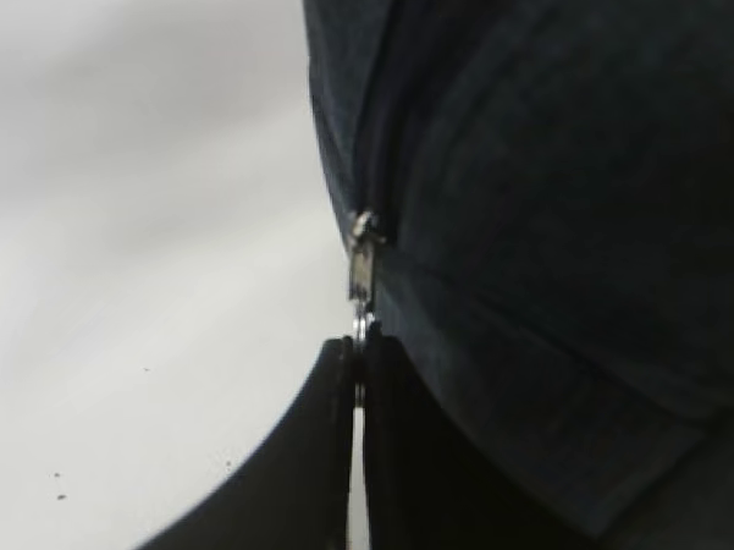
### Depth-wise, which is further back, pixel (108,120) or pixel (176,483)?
pixel (108,120)

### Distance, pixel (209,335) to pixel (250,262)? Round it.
3 centimetres

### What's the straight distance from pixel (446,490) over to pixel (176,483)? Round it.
12 centimetres

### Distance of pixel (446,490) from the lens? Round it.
7 centimetres

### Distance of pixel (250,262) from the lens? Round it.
20 centimetres

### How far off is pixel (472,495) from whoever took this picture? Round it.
7 centimetres

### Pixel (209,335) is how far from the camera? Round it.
19 centimetres

